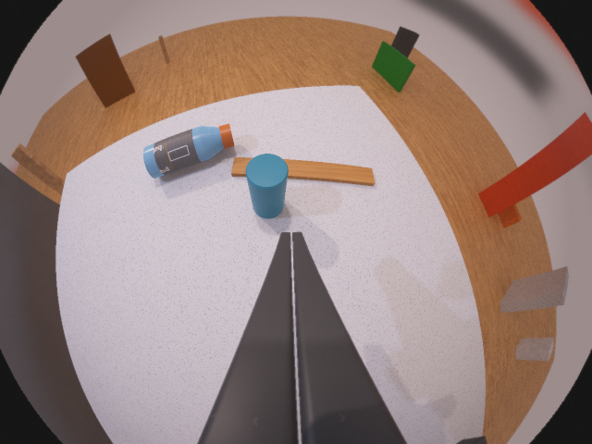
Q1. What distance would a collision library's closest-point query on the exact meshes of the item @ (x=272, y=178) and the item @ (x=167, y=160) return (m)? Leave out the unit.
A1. 0.07

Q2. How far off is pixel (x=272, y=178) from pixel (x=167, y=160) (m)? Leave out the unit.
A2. 0.14

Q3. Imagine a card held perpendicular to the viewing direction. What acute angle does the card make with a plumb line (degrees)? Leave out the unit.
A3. 70

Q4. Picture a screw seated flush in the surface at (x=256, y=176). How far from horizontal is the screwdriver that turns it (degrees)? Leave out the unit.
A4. 90

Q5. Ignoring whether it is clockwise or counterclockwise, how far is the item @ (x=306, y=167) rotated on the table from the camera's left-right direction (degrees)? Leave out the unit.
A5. 0

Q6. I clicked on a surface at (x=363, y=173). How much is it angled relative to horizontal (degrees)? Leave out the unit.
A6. 0

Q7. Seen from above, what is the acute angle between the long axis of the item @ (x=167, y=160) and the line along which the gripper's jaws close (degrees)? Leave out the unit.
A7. 18

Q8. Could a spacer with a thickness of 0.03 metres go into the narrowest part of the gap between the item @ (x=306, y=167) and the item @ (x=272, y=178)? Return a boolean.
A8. False

